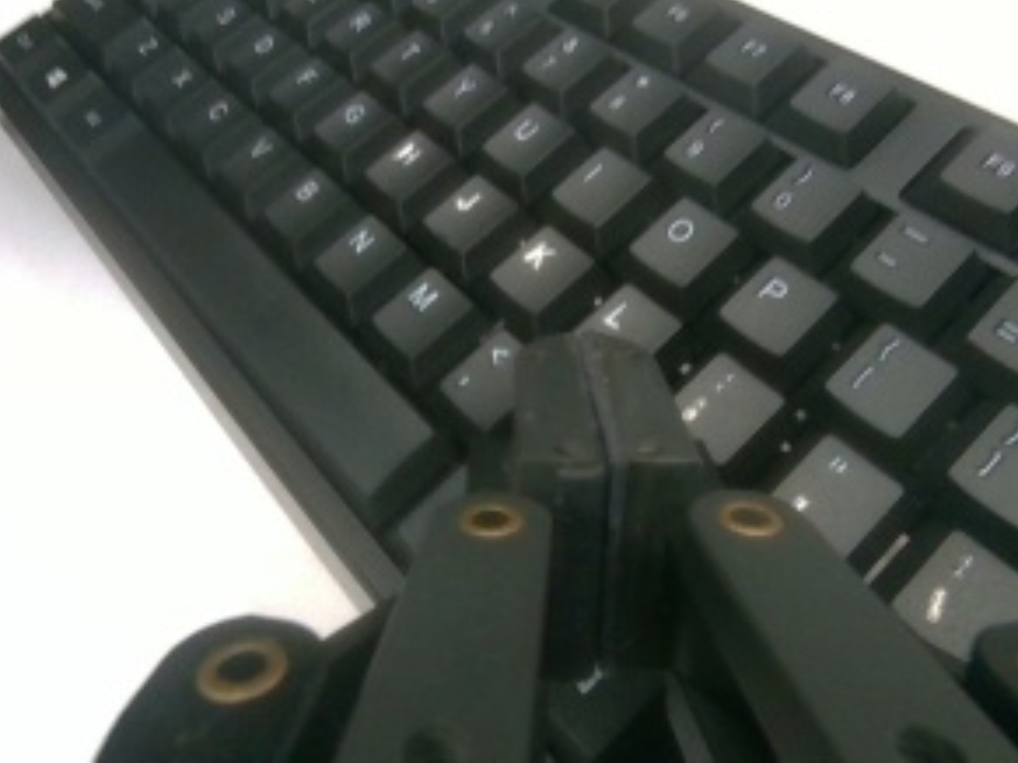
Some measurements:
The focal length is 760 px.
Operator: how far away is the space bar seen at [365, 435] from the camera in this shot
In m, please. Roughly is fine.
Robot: Estimated at 0.12 m.
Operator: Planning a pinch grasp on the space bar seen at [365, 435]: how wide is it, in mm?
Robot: I'd put it at 16 mm.
